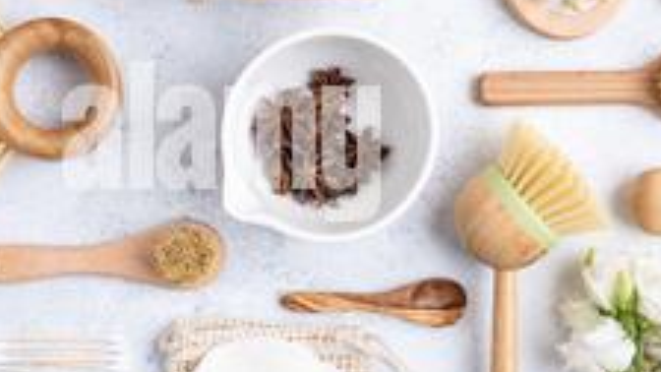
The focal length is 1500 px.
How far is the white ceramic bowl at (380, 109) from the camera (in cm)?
110.4
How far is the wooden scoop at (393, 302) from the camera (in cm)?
113.4
